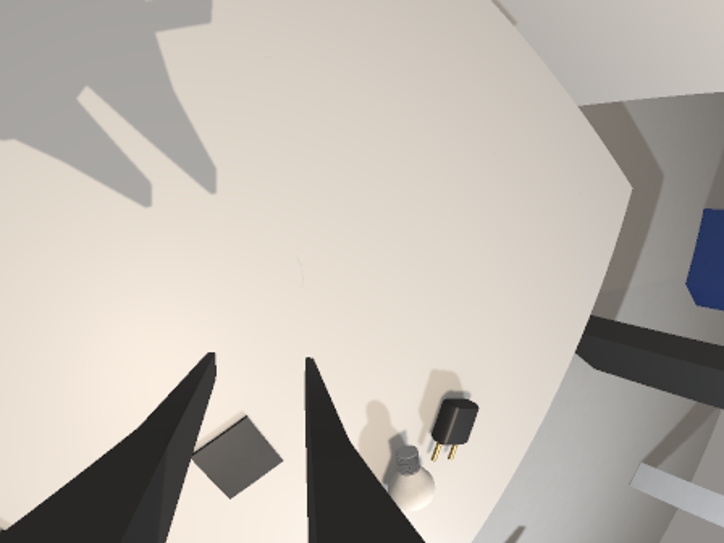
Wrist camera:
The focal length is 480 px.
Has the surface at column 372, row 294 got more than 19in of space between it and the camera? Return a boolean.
false

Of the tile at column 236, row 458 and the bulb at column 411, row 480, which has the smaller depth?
The tile, I think.

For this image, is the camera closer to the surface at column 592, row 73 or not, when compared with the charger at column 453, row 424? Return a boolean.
false

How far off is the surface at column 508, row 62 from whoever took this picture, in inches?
Close to 13.9in.

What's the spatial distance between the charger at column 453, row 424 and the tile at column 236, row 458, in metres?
Best guess: 0.164m.

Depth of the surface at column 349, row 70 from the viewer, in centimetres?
Its depth is about 28.0cm.

